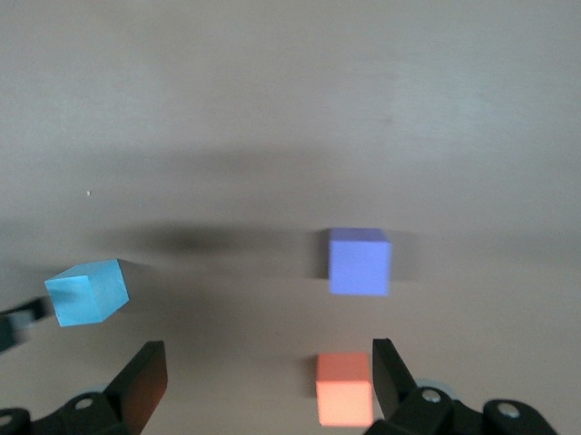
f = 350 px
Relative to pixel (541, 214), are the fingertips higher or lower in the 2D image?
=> The fingertips are lower in the 2D image.
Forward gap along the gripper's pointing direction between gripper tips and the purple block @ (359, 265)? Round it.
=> Close to 20 centimeters.
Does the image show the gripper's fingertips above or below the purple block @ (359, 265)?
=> In the image, the gripper's fingertips are below the purple block @ (359, 265).
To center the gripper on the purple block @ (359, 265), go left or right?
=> From what I can see, right.
